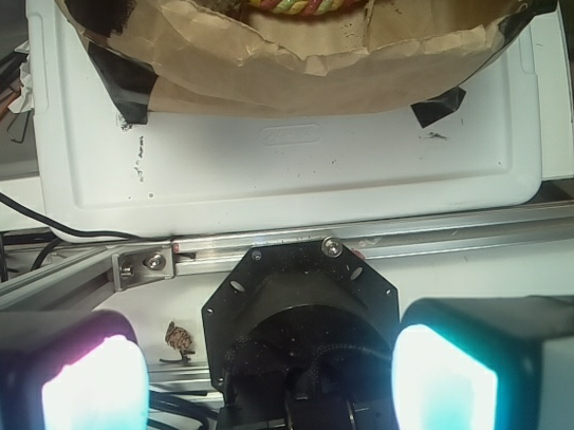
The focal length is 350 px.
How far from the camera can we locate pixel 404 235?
0.276 meters

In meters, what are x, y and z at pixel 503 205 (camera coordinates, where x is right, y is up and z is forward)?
(0.172, 0.007, 0.282)

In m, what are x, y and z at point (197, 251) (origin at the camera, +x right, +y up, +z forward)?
(-0.070, -0.029, 0.270)

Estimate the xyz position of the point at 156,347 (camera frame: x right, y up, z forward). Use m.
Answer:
(-0.102, -0.105, 0.267)

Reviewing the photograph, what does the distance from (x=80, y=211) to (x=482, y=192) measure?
0.322m

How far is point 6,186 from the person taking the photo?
26.5 centimetres

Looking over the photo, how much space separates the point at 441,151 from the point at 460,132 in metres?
0.022

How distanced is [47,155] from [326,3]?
256 mm

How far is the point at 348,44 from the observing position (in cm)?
27.9

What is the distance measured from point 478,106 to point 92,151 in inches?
12.37

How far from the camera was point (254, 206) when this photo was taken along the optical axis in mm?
276

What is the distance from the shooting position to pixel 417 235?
0.907 ft

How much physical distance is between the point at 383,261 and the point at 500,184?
113 millimetres

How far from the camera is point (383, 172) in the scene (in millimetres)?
282

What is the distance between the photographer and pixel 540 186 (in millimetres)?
284

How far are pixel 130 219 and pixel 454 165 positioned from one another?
262 mm

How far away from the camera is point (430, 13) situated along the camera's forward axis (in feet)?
0.917

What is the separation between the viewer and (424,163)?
0.928 feet
